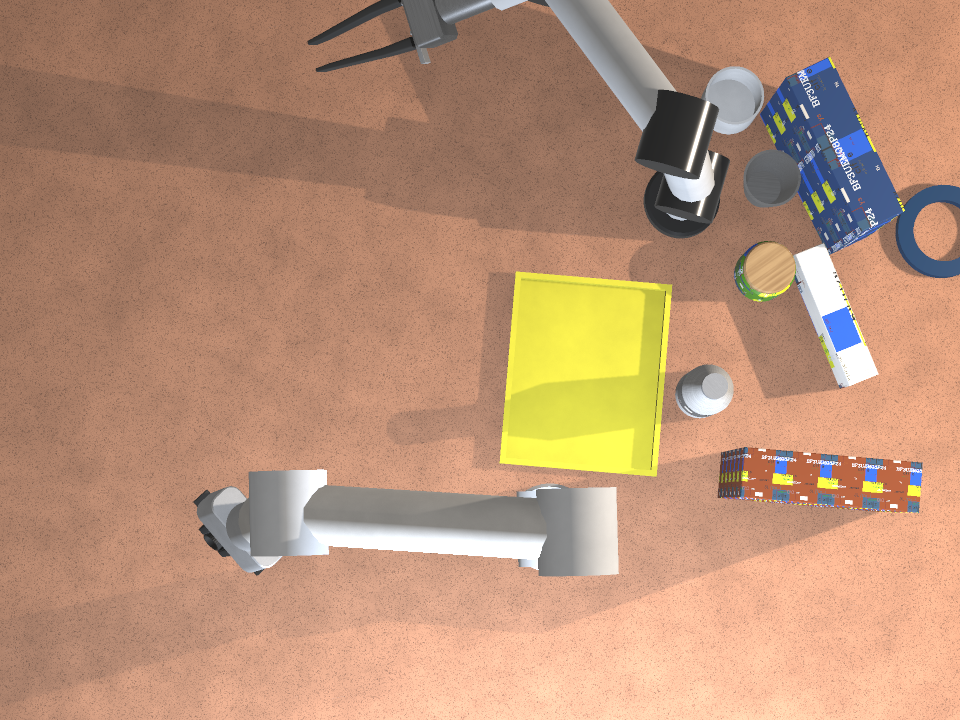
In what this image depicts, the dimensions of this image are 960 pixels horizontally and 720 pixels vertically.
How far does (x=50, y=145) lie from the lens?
3372mm

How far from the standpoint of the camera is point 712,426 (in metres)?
3.352

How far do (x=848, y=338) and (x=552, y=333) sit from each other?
366 millimetres

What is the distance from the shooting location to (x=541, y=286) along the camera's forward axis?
3.359 m

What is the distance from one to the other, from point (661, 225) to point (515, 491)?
375 millimetres

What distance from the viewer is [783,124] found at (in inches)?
127.53

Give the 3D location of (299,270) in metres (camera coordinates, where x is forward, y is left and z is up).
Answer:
(3.364, 0.225, 0.111)

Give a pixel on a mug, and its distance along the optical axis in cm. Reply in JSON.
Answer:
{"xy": [734, 98], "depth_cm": 337.0}

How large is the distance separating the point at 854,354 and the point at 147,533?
89.6cm

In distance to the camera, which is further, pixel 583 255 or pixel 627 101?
pixel 583 255

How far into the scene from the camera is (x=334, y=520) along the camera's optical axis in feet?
9.204

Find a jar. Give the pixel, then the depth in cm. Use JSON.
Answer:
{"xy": [765, 271], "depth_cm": 325.4}

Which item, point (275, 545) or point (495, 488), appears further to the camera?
point (495, 488)

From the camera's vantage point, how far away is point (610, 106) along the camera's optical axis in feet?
11.069

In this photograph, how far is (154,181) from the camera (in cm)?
337.0

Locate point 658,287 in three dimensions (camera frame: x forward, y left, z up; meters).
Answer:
(3.339, -0.221, 0.090)

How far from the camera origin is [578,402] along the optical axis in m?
3.351

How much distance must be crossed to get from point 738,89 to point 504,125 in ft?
0.969
